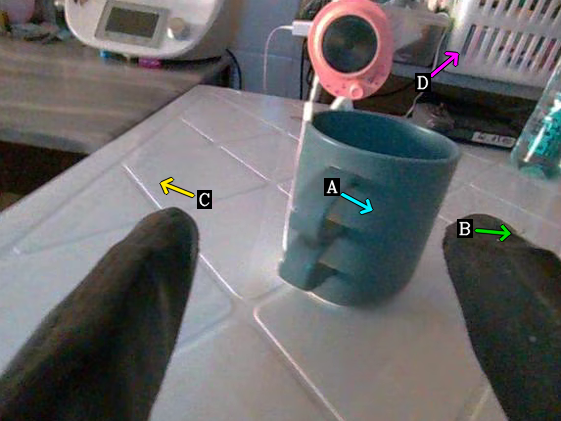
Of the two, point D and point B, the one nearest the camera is point B.
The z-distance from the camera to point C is 0.32 m.
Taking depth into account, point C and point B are 0.28 m apart.
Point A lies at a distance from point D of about 0.56 m.
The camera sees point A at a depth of 0.19 m.
